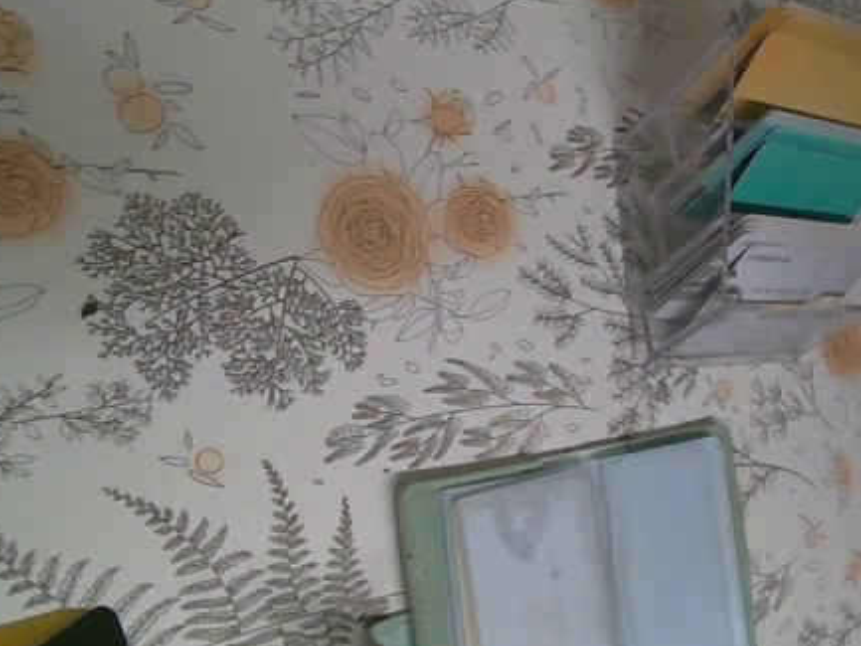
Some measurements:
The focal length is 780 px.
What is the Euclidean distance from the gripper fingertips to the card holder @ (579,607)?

195 millimeters

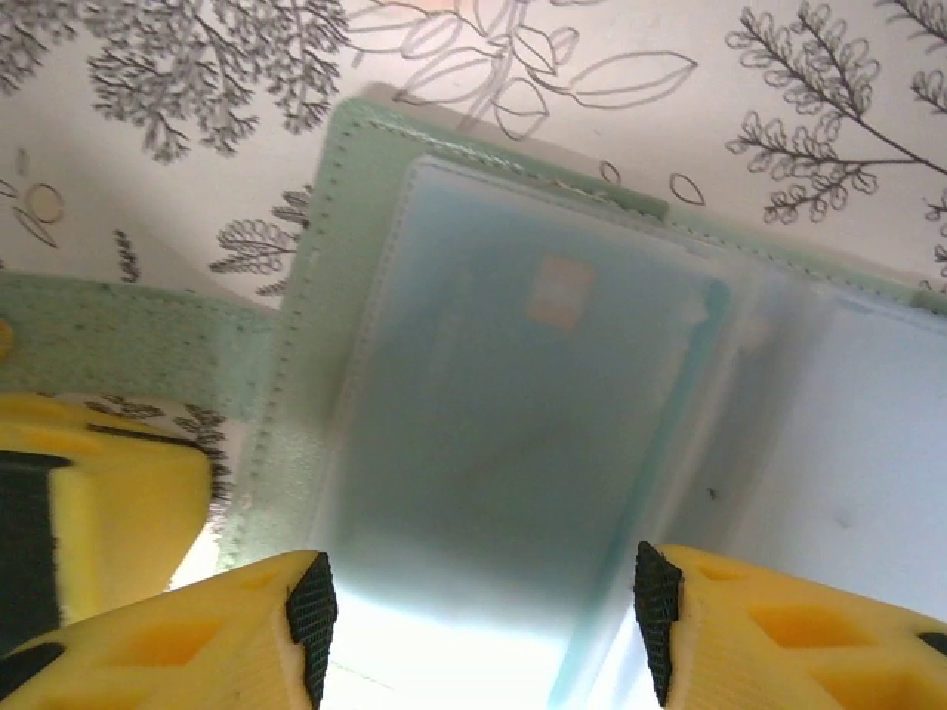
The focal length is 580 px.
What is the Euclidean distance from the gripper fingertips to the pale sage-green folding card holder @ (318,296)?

57 millimeters

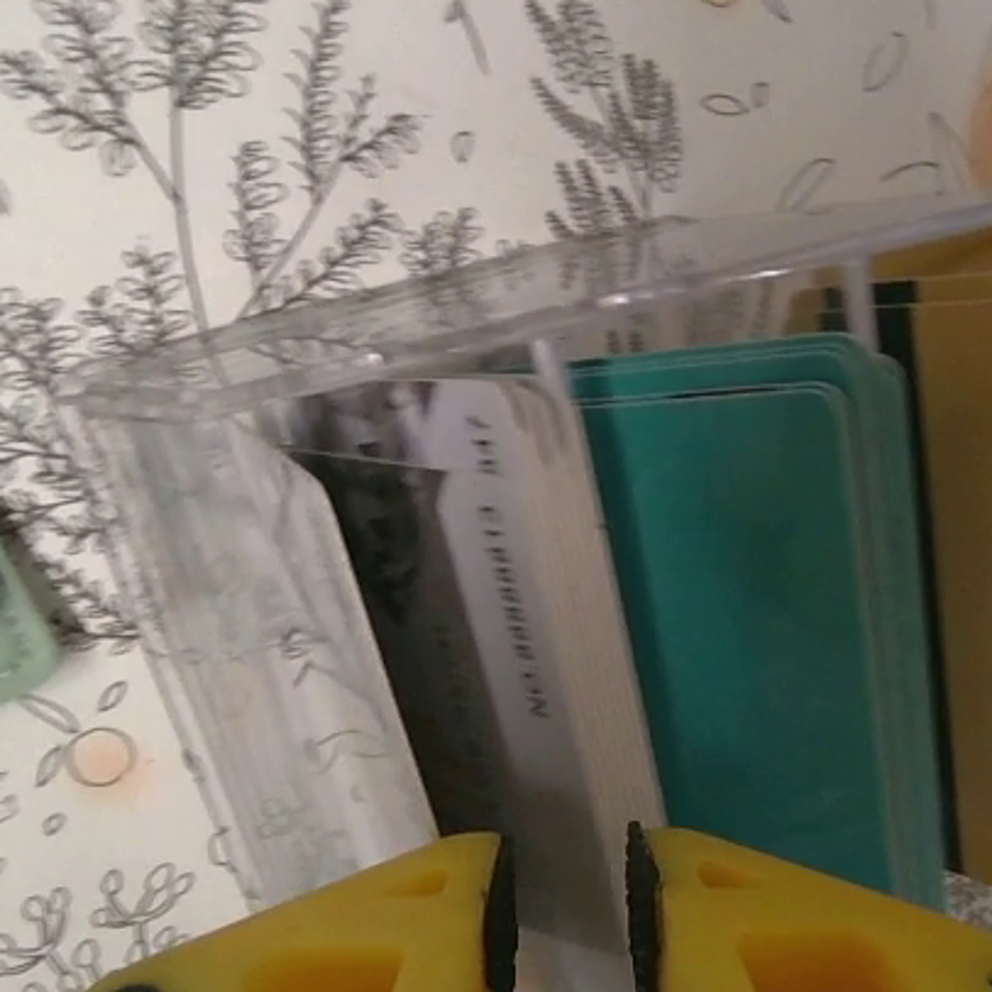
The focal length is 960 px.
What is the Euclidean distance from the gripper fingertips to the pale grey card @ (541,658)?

22 millimeters

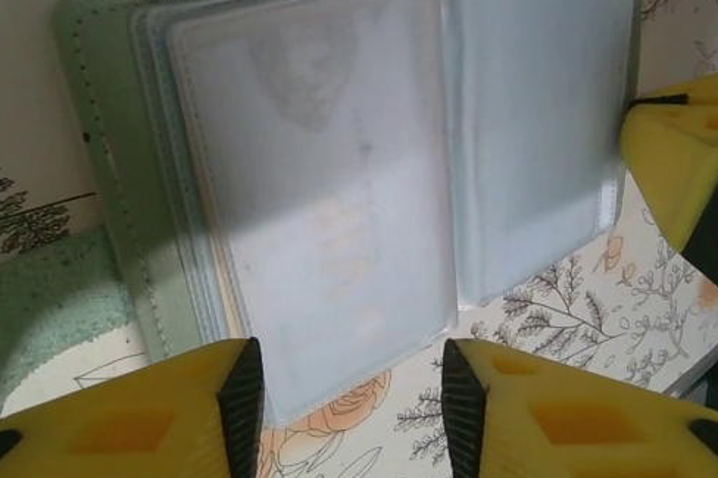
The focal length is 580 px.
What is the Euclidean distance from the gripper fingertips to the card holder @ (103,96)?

62 millimeters

